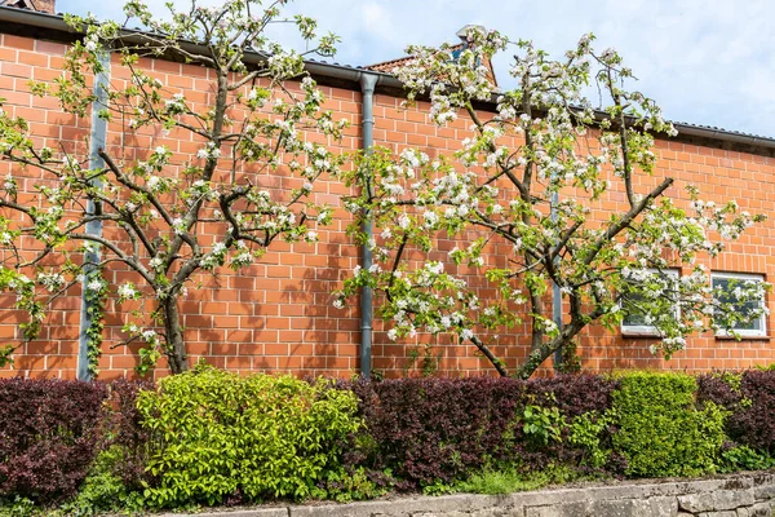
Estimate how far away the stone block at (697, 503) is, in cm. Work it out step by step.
Edge pixels: (678, 503), (712, 499)
Real size ≈ 33.8 cm
Size in the image = √((712 − 678)² + (503 − 499)²) = 34 px
Focal length ≈ 700 px
Depth = focal length × real size ÷ size in the image = 700 × 33.8 ÷ 34 = 695.9 cm
